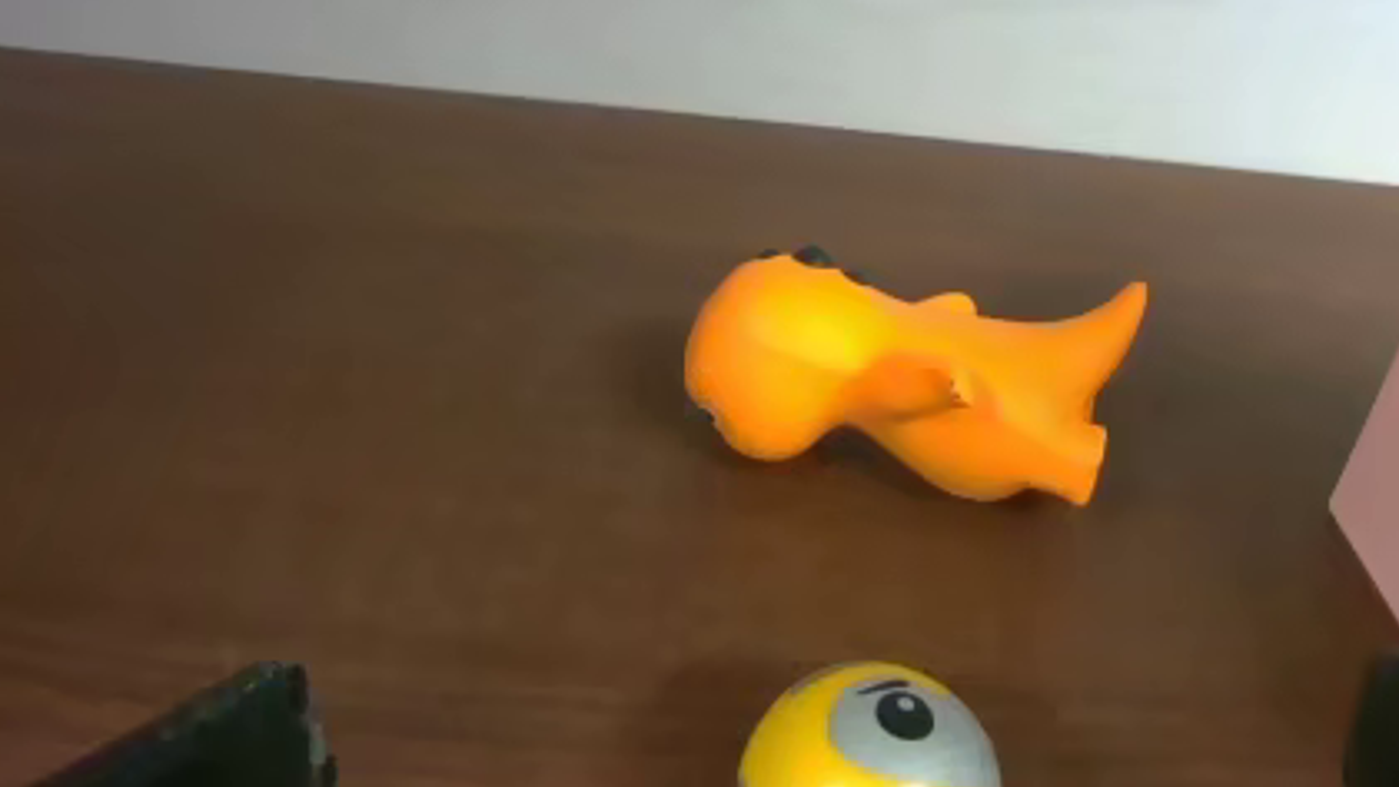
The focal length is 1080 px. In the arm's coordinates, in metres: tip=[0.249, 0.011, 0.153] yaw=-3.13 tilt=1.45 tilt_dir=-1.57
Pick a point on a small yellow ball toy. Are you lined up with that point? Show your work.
Small yellow ball toy: pixel (868, 765)
Going straight down, the gripper lands: below the picture
Offset right in the picture: about 0.015 m
Offset up in the picture: about 0.070 m
Picture right, in the arm's axes = (cos(yaw), sin(yaw)) = (cos(-3.13), sin(-3.13)) = (-1.000, -0.012)
Picture up, in the arm's axes = (-sin(yaw), cos(yaw)) = (0.012, -1.000)
Move = offset right * picture right + offset up * picture up = 0.015 * (-1.000, -0.012) + 0.070 * (0.012, -1.000) = (-0.014, -0.070) m
Target = tip + move = (0.249, 0.011) + (-0.014, -0.070) = (0.235, -0.059) m
Distance to move = sqrt((-0.014)^2 + (-0.070)^2) = 0.071 m
Lined up (within 0.02 m)? 0.071 >= 0.02, so no
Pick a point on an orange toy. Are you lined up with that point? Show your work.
Orange toy: pixel (965, 390)
Going straight down, the gripper lands: below the picture
Offset right in the picture: about 0.045 m
Offset up in the picture: about 0.201 m
Picture right, in the arm's axes = (cos(yaw), sin(yaw)) = (cos(-3.13), sin(-3.13)) = (-1.000, -0.012)
Picture up, in the arm's axes = (-sin(yaw), cos(yaw)) = (0.012, -1.000)
Move = offset right * picture right + offset up * picture up = 0.045 * (-1.000, -0.012) + 0.201 * (0.012, -1.000) = (-0.043, -0.202) m
Target = tip + move = (0.249, 0.011) + (-0.043, -0.202) = (0.206, -0.191) m
Distance to move = sqrt((-0.043)^2 + (-0.202)^2) = 0.207 m
Lined up (within 0.02 m)? 0.207 >= 0.02, so no
